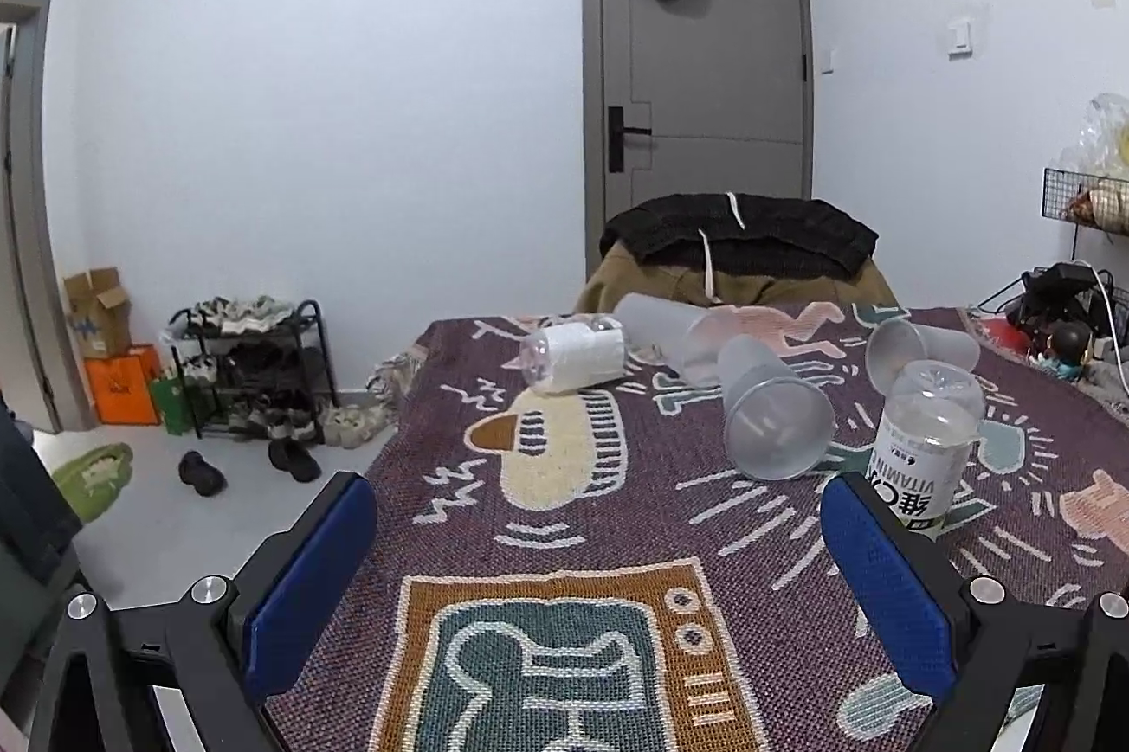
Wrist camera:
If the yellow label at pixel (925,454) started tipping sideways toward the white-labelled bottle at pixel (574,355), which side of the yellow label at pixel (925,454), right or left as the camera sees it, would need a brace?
left
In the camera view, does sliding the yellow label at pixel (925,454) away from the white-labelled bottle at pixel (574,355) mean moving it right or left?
right
